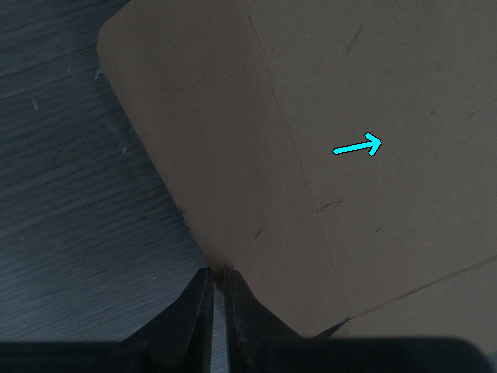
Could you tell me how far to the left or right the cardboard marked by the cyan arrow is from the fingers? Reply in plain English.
71 mm right, more or less.
